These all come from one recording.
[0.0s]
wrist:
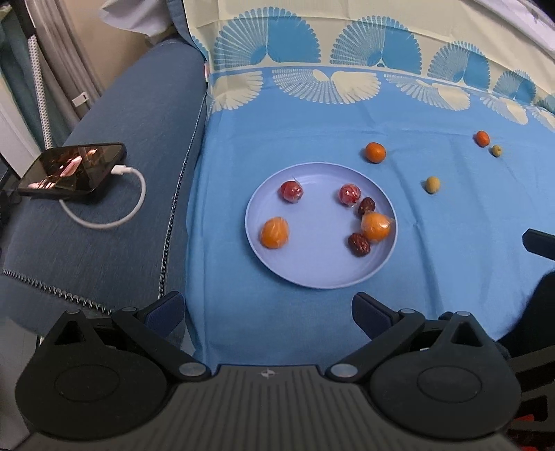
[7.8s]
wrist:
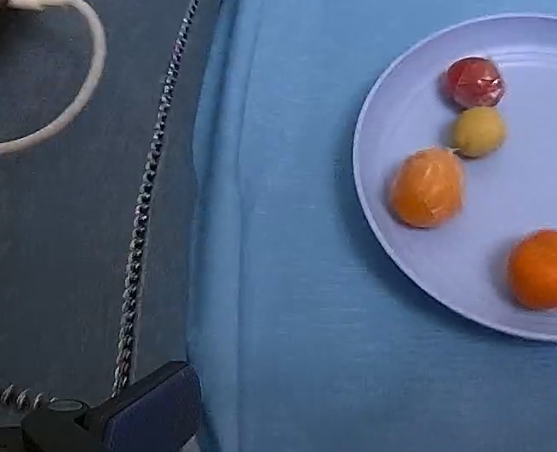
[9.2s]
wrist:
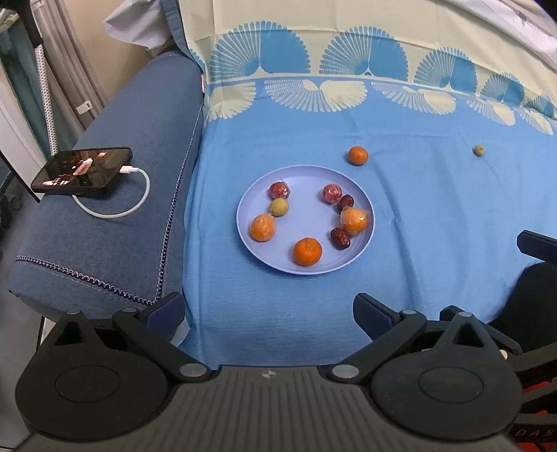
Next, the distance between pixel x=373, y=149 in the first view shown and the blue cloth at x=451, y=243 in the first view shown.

Approximately 0.202m.

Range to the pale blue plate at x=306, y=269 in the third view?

Approximately 0.339m.

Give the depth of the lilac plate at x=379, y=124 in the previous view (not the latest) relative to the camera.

Approximately 0.328m.

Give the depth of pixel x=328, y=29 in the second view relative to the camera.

Approximately 0.390m.

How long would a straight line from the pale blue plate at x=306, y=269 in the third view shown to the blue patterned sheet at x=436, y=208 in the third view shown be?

Approximately 0.253m.

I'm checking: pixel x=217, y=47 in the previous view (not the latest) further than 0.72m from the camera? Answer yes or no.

No.

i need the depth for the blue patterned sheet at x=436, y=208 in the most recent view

Approximately 0.376m.

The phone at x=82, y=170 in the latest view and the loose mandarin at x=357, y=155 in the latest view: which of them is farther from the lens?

The loose mandarin.

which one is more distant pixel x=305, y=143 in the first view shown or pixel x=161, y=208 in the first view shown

Pixel x=305, y=143 in the first view shown.

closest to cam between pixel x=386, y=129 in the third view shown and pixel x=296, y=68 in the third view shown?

Pixel x=386, y=129 in the third view shown.

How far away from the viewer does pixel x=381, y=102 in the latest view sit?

Approximately 0.570m.

